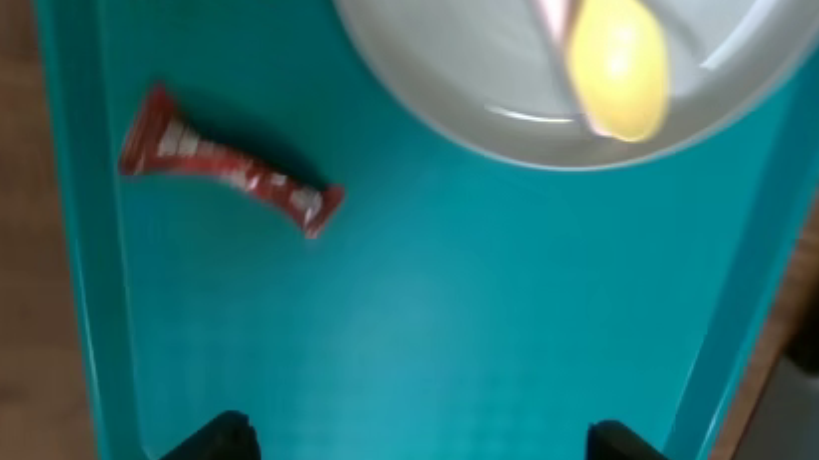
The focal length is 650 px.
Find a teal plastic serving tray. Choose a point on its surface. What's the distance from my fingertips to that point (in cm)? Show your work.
Where the fingertips would meet: pixel (416, 446), depth ≈ 9.5 cm
Teal plastic serving tray: pixel (515, 303), depth ≈ 30.1 cm
Ahead = object depth - fingertip depth = 30.1 - 9.5 = 20.6 cm
Right of the fingertips ≈ 4.4 cm
Down from the fingertips ≈ 0.6 cm
Total distance = √(ahead² + right² + down²) = √(20.6² + 4.4² + 0.6²) = 21.1 cm
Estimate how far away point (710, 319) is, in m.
0.311
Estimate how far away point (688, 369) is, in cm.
32.4
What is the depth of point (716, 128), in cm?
24.8
